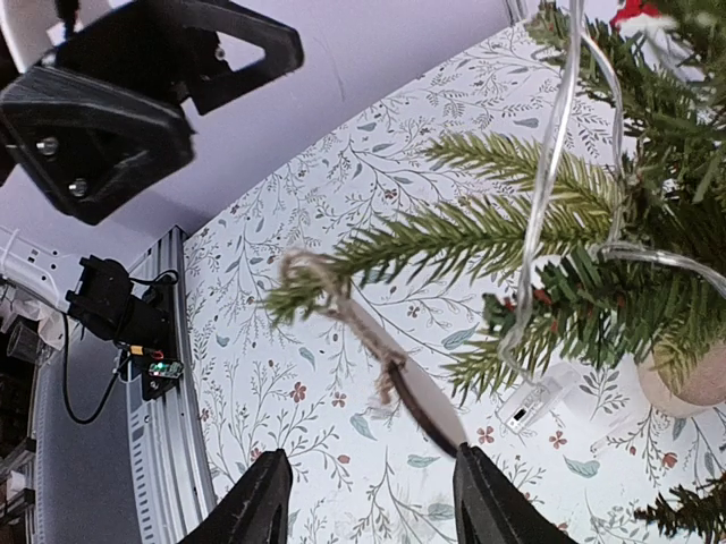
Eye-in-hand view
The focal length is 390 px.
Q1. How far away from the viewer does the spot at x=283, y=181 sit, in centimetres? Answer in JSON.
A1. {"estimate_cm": 54.7}

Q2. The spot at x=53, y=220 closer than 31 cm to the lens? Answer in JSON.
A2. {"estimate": false}

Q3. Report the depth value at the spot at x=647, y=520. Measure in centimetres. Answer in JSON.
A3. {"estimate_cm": 17.4}

